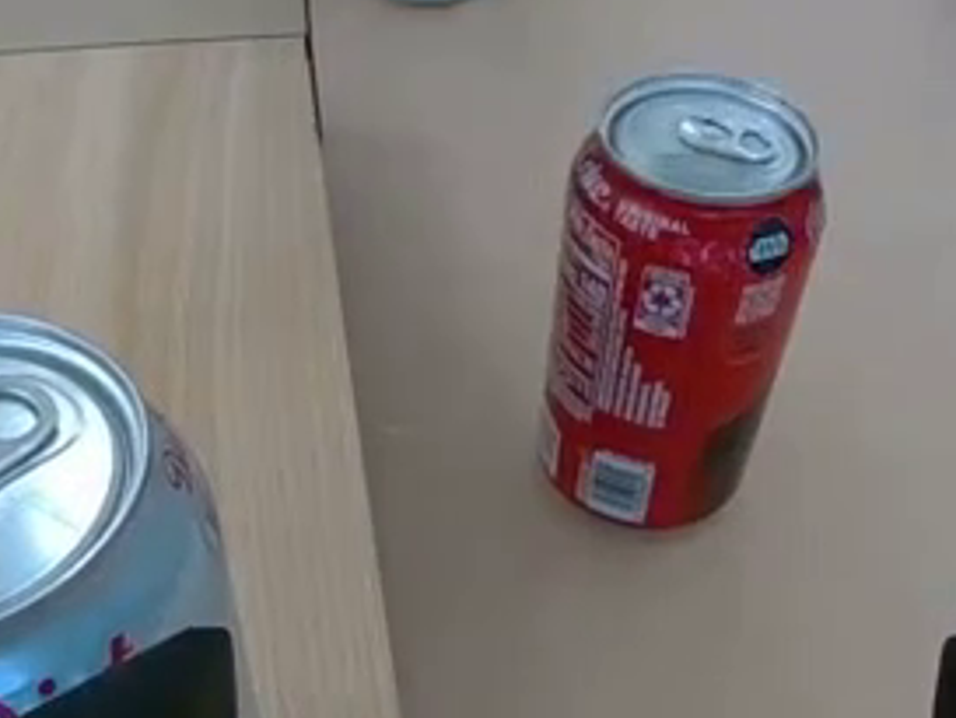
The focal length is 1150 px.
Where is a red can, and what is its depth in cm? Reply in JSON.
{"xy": [695, 190], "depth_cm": 26.8}
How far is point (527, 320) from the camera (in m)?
0.414
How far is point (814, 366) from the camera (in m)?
0.405
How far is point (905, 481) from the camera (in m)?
0.371
